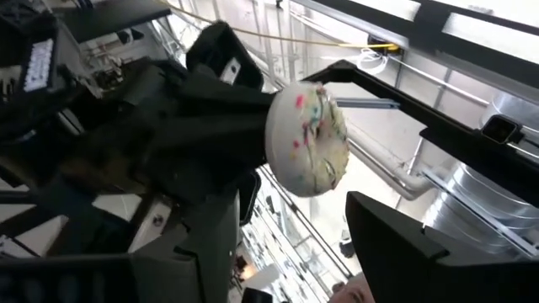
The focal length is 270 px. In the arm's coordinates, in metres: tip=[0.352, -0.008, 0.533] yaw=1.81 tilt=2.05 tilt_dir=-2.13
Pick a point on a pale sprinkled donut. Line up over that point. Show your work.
Pale sprinkled donut: at (307, 150)
Spot straight below the gripper: (297, 201)
Gap right in the image ≈ -0.013 m, after correcting for the viewing angle (in raw pixels, the point is right of the landing spot)
Gap up in the image ≈ -0.007 m, after correcting for the viewing angle (in raw pixels, the point is above the landing spot)
Image right, in the arm's axes = (cos(yaw), sin(yaw)) = (cos(1.81), sin(1.81)) = (-0.237, 0.972)
Image up, in the arm's axes = (-sin(yaw), cos(yaw)) = (-0.972, -0.237)
Move = gap right × image right + gap up × image up = -0.013 × (-0.237, 0.972) + (-0.007) × (-0.972, -0.237) = (0.010, -0.011) m
Goal = tip + move = (0.352, -0.008) + (0.010, -0.011) = (0.362, -0.019) m
Distance to move = √(0.010² + (-0.011)²) = 0.015 m
Already lined up (within 0.02 m)? 0.015 < 0.02, so yes
